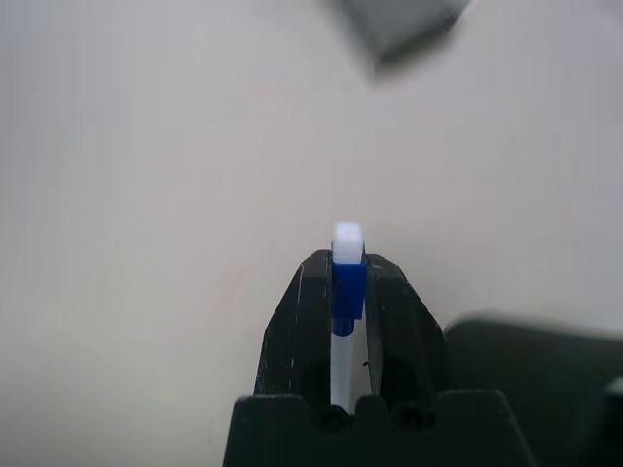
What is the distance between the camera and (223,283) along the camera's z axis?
203 mm

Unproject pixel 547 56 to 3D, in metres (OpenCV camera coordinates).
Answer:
(0.148, -0.108, 0.235)

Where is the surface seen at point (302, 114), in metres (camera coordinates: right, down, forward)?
(-0.003, -0.066, 0.215)

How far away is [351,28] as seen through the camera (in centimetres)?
22.2

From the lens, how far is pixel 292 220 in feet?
0.687

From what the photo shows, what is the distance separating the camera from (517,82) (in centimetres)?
23.1

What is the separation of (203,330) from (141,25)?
0.552ft

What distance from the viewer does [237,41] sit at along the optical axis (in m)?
0.214

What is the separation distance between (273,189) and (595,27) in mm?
227

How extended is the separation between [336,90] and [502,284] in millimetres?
146

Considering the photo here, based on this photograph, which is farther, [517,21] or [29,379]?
[517,21]

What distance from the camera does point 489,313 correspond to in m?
0.217

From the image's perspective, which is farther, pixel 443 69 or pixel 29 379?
pixel 443 69

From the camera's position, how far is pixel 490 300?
0.716 feet

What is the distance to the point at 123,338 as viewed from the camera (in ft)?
0.639

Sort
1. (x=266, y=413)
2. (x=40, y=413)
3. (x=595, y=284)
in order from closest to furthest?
(x=266, y=413)
(x=40, y=413)
(x=595, y=284)

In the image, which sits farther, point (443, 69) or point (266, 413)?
point (443, 69)

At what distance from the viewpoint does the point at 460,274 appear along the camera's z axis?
217mm

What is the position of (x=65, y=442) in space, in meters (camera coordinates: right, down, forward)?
(-0.119, 0.104, 0.188)

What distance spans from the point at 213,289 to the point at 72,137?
4.27 inches

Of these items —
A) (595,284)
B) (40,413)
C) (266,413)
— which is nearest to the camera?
(266,413)

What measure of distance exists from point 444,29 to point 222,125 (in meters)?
0.144

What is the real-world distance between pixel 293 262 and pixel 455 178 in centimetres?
10.5
